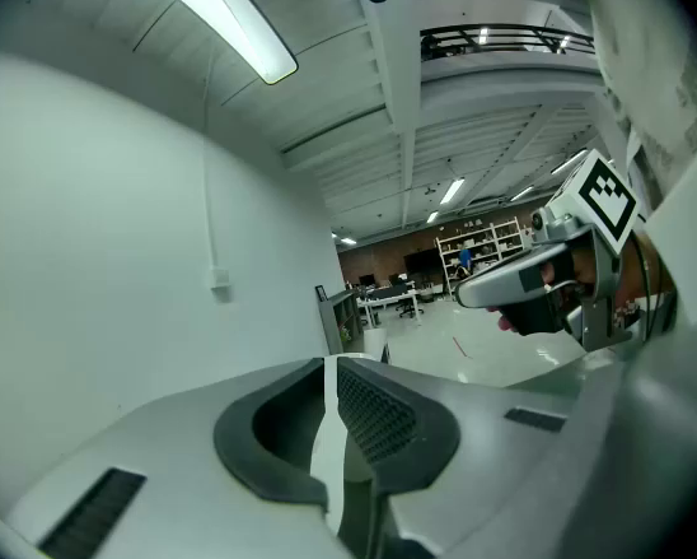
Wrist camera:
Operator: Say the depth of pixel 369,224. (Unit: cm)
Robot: approximately 465.6cm
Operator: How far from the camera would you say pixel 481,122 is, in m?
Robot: approximately 1.667m
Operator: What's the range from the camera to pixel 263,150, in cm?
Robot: approximately 128.7cm
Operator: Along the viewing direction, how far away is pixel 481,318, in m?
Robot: approximately 3.506m
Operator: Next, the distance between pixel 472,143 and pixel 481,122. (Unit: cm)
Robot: approximately 47.8cm
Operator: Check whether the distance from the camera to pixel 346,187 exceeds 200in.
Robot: no
